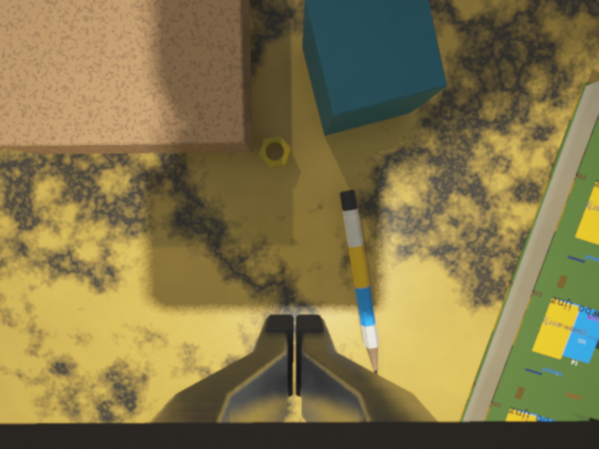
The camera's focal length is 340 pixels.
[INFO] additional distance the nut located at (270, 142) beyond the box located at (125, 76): 30 millimeters
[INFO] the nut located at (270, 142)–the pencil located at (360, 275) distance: 93 millimeters
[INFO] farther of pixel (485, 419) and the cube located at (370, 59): pixel (485, 419)
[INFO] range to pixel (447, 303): 214 millimeters
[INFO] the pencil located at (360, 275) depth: 203 millimeters
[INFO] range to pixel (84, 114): 167 millimeters
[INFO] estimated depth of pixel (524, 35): 202 millimeters
